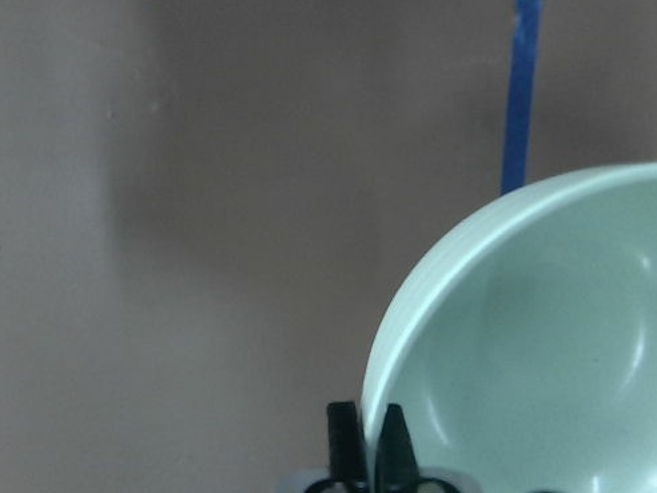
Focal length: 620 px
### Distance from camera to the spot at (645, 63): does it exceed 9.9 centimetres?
yes

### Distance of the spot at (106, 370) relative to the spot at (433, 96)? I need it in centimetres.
15.5 centimetres

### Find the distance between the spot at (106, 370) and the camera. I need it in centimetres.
22.5 centimetres

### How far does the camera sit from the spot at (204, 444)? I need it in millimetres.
240 millimetres

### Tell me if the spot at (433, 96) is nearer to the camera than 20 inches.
yes

